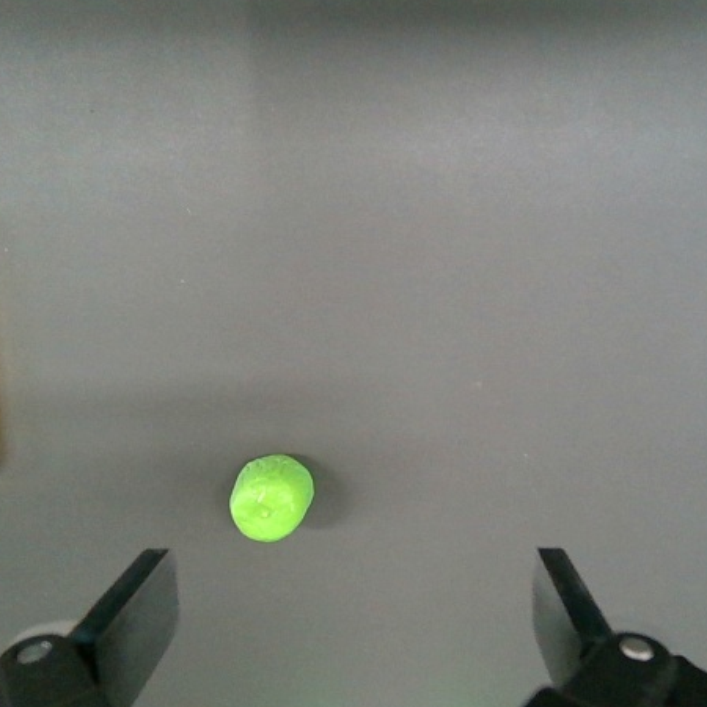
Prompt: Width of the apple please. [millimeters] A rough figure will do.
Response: 71

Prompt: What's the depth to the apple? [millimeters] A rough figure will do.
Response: 538

